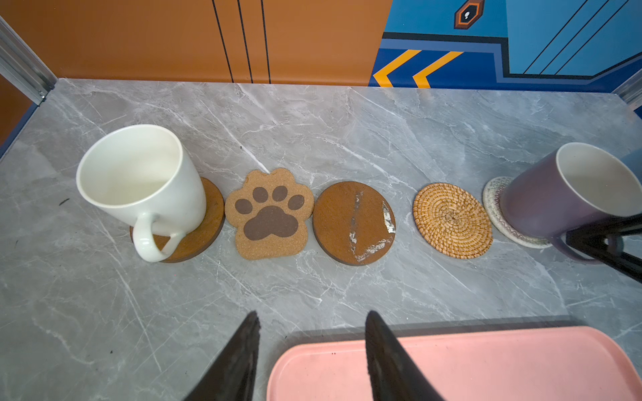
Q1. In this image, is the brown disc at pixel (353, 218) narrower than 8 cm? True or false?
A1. false

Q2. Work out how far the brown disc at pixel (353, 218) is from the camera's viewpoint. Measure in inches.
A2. roughly 11.6 in

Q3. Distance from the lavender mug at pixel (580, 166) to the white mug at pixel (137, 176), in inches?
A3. roughly 20.2 in

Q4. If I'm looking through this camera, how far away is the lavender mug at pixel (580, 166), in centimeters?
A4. roughly 27.5 cm

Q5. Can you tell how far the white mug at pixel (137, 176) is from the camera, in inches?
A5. roughly 9.4 in

